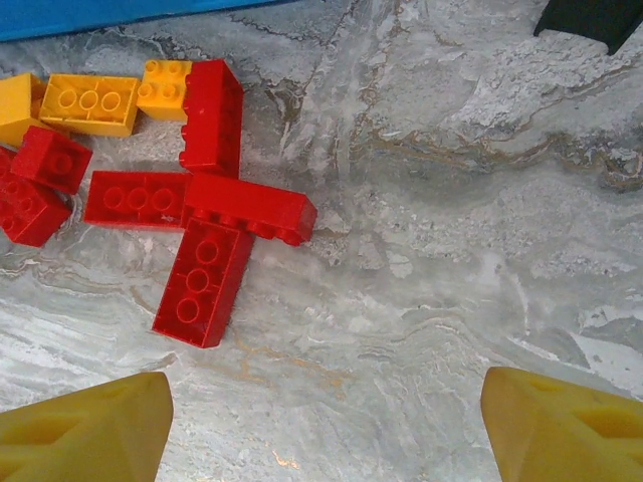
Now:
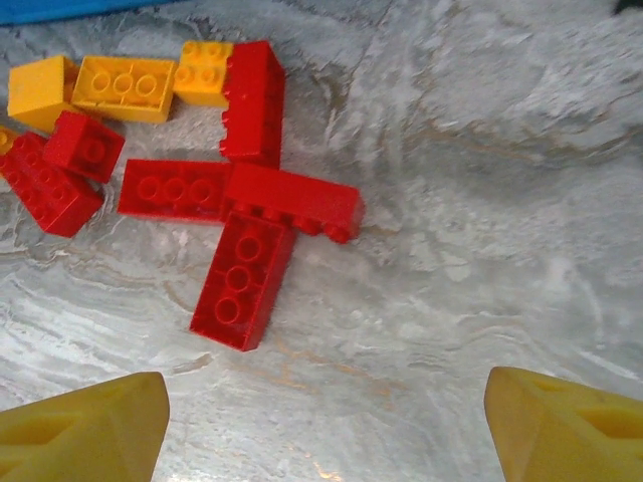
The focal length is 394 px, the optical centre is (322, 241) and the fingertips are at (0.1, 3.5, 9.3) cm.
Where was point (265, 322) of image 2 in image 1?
[225, 321]
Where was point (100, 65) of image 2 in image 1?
[67, 82]
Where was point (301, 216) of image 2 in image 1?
[256, 221]
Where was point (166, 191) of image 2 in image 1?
[130, 200]
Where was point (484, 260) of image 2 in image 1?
[425, 258]
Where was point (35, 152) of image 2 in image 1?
[4, 165]
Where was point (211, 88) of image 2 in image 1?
[172, 104]
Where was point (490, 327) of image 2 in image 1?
[431, 319]
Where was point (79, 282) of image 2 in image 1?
[49, 289]
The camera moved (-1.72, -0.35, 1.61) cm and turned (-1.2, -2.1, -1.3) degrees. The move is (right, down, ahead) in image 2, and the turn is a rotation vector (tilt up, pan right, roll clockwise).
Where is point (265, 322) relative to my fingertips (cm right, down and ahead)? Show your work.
Same point in image 1: (225, 321)
Lens distortion: small
With the camera's turn undone = (225, 321) rotated by (1.2, 2.1, 1.3) degrees = (239, 310)
Parallax in x = 239 - 265 = -26 px
Pixels from centre = 239 - 322 = -83 px
Depth = (focal length · move right - pixels from centre · move ahead) / parallax = (394 · (-1.72) - (-83) · 1.61) / (-26) = (-677.68 - (-133.63)) / (-26) = -544.05 / (-26) = 20.9 cm
Right of the camera = (x - centre x) · depth / focal length = (265 - 322) · 20.9 / 394 = -3.0 cm
Down from the camera = (y - centre y) · depth / focal length = (322 - 241) · 20.9 / 394 = 4.3 cm
From the fingertips = (right, down, depth) - fingertips = (-3.0, 4.3, 20.9) - (0.1, 3.5, 9.3) = (-3.1, 0.8, 11.6) cm
Between the fingers? no
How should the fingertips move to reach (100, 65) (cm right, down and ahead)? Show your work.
Same point in image 1: (67, 82)
Lens distortion: small, but the parallax is too slight for a reliable depth
Estimated depth ≈ 23.9 cm
Right of the camera ≈ -13.7 cm
Down from the camera ≈ -10.8 cm
From the fingertips = (right, down, depth) - fingertips = (-13.7, -10.8, 23.9) - (0.1, 3.5, 9.3) = (-13.8, -14.3, 14.6) cm
Between the fingers? no
